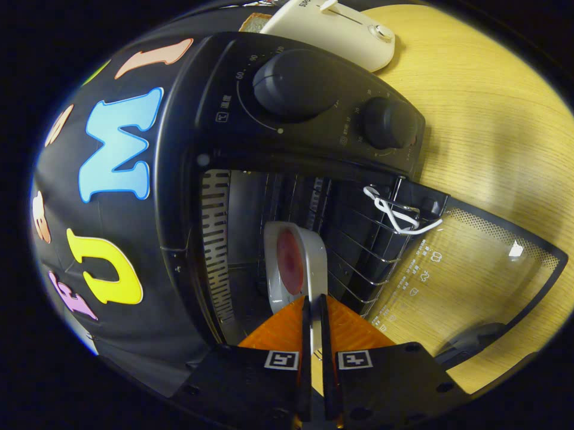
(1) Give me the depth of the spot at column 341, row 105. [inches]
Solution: 3.1 in
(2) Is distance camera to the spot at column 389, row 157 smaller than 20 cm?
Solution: Yes
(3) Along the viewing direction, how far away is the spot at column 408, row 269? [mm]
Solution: 151 mm
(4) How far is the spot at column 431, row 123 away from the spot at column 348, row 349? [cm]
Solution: 20.9 cm
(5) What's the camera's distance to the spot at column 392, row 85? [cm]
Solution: 14.9 cm
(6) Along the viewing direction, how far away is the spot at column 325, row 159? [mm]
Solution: 92 mm
